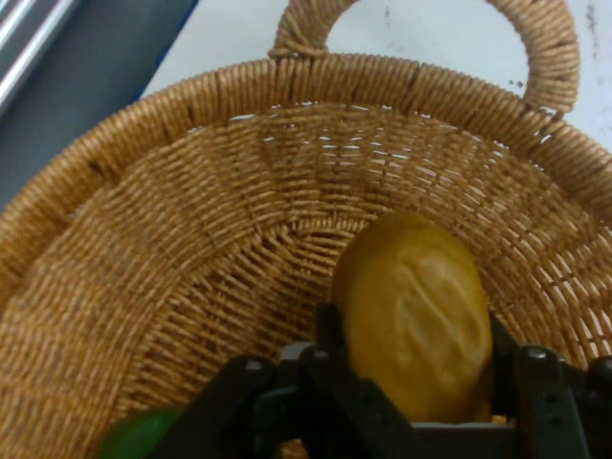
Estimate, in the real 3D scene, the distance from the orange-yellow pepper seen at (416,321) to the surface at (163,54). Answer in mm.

249

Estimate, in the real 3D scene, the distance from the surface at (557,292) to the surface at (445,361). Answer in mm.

127

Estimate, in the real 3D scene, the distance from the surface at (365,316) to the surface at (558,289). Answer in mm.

132

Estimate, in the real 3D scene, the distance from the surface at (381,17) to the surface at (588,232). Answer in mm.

173

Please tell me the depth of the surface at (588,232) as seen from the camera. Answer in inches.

9.3

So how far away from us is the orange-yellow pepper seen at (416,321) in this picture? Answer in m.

0.147

